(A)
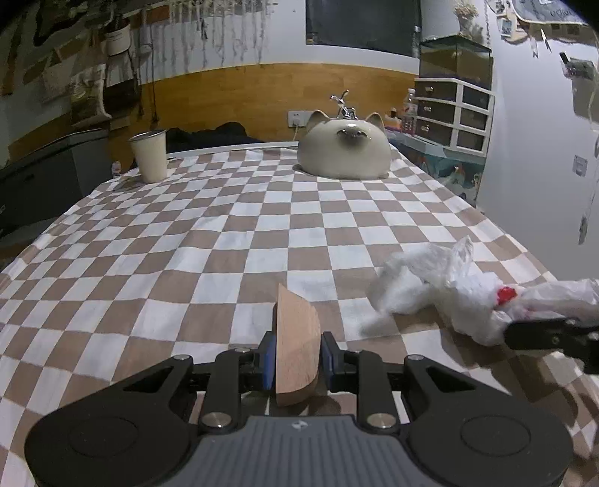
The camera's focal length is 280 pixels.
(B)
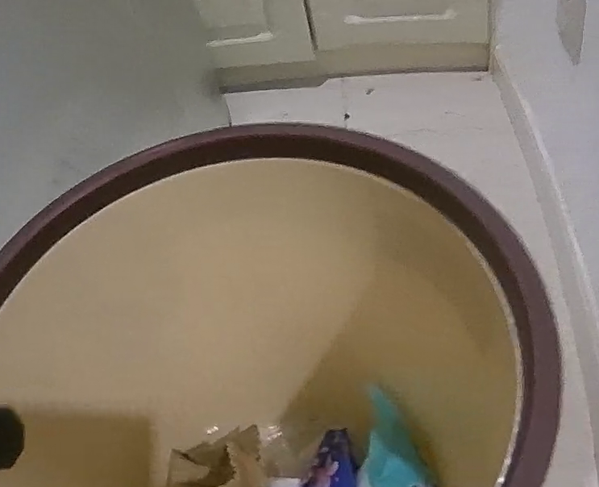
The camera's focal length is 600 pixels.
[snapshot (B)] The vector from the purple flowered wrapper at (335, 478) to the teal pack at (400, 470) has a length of 1.8 inches.
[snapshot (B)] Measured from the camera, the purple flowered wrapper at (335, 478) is 14.6 inches away.
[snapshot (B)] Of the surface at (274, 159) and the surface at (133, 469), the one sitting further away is the surface at (133, 469).
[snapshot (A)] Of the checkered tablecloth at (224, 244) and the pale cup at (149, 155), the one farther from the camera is the pale cup.
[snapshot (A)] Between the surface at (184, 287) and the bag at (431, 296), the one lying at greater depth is the surface at (184, 287).
